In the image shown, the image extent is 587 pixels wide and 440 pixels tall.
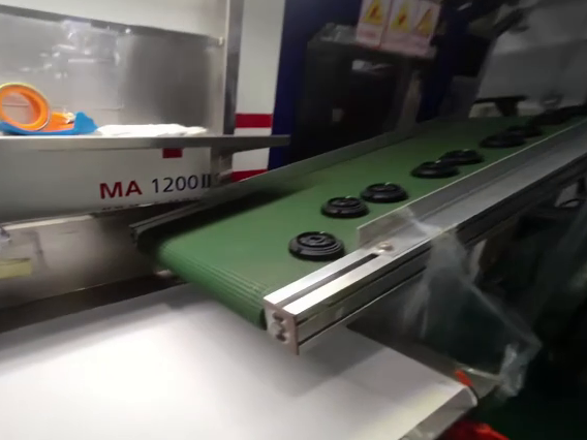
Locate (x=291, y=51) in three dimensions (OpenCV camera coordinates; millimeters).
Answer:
(-14, -567, 922)

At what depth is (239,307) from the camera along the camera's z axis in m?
0.37

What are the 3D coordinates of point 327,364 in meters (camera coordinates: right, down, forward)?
(0.046, 0.271, 0.501)

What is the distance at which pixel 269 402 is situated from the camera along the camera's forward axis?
1.346 ft

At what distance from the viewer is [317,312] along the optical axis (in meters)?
0.35

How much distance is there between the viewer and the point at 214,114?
69.9 cm

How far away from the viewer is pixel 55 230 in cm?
49.9

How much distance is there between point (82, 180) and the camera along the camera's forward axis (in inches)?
23.42

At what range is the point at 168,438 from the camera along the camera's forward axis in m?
0.32

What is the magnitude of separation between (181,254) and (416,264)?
29.8 cm

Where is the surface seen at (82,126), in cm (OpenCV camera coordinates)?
(-31.6, -20.2, 44.4)

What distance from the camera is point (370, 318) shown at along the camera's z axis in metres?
0.66

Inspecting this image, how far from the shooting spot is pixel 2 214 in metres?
0.49

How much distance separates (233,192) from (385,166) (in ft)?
1.09

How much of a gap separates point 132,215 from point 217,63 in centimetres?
46.2
